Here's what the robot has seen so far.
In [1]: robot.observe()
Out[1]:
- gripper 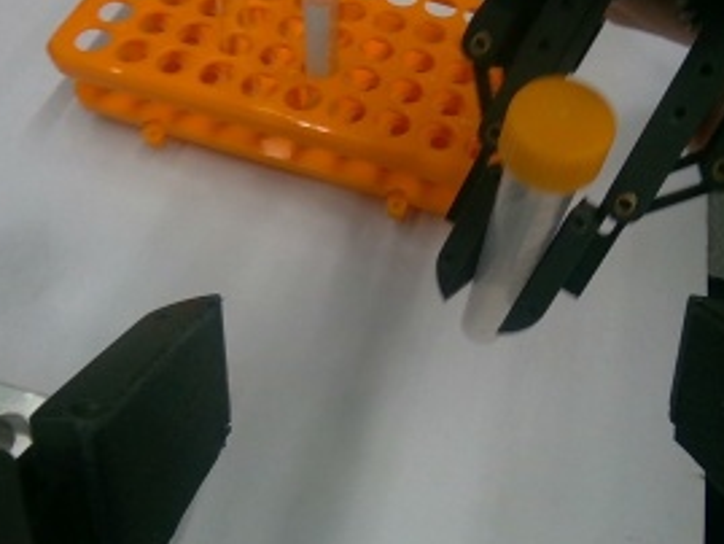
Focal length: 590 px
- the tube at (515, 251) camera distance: 137 millimeters
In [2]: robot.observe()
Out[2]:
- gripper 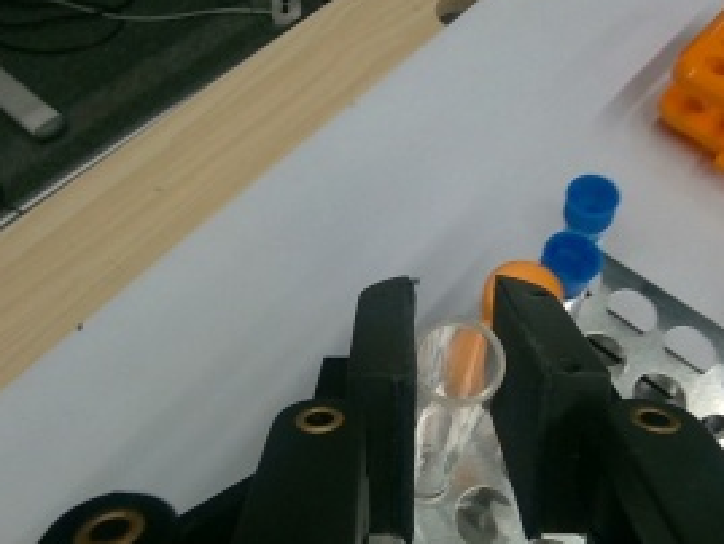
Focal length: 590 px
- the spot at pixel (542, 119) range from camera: 357 millimeters
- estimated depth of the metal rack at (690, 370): 196 millimeters
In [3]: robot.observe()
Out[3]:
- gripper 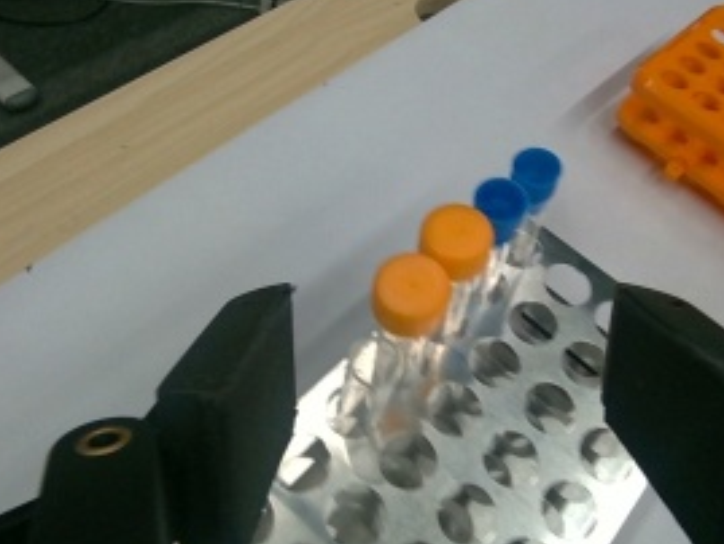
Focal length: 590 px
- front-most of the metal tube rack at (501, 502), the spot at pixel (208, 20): the metal tube rack at (501, 502)
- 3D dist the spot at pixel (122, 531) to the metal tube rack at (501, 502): 146 millimeters
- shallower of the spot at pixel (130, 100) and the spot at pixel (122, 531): the spot at pixel (122, 531)
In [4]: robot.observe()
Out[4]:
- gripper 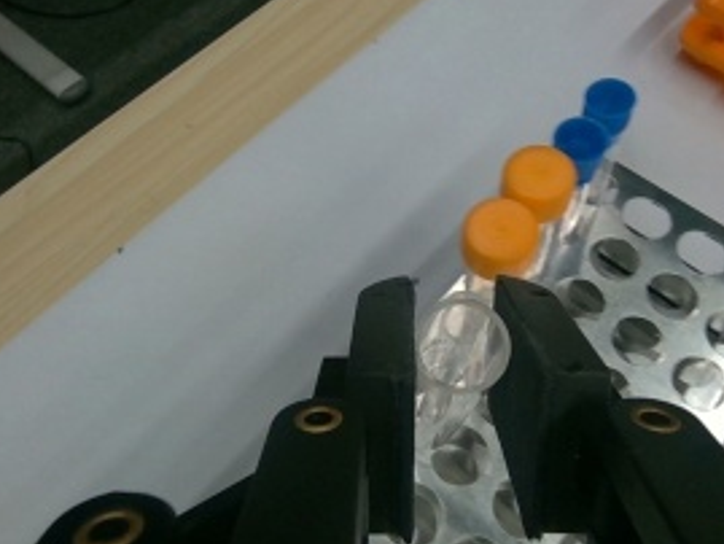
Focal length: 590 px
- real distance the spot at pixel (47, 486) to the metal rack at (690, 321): 265 millimeters
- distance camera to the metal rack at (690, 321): 196 millimeters
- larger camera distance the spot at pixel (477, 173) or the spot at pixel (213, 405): the spot at pixel (477, 173)
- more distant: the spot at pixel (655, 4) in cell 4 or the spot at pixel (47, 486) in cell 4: the spot at pixel (655, 4) in cell 4
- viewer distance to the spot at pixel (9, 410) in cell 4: 269 millimeters
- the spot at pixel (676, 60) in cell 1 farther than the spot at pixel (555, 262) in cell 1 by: 223 millimeters
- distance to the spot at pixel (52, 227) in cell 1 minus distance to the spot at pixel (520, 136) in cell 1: 200 millimeters
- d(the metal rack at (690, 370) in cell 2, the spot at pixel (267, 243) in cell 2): 207 millimeters
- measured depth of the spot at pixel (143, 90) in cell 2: 1313 millimeters
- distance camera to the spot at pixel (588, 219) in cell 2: 176 millimeters
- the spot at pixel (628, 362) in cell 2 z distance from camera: 198 millimeters
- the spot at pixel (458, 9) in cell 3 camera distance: 428 millimeters
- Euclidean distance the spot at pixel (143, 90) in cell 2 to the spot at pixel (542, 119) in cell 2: 1160 millimeters
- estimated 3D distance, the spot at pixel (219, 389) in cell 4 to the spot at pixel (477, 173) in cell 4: 175 millimeters
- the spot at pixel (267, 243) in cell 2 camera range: 313 millimeters
